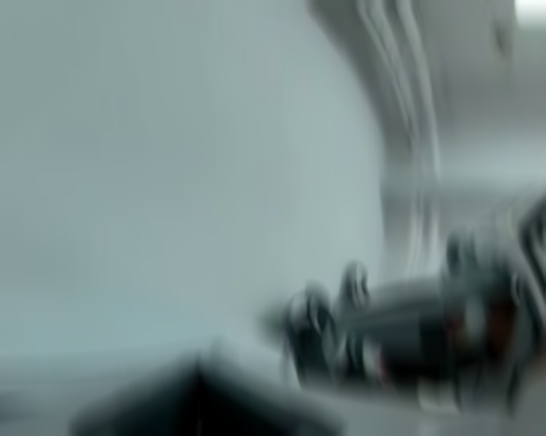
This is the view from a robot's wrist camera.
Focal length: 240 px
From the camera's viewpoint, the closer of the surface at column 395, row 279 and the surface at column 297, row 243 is the surface at column 297, row 243.
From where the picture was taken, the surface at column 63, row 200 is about 35.7 cm away.
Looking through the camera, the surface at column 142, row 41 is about 50.9 cm away.
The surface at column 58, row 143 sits 34.9 cm from the camera.
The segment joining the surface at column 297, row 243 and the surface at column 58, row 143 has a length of 99.3 cm.
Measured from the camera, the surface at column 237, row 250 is 80.4 cm away.
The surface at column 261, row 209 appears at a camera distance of 91.4 cm.
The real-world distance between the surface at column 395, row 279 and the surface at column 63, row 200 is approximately 326.6 cm.
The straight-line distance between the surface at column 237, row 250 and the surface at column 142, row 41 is 68.3 cm.
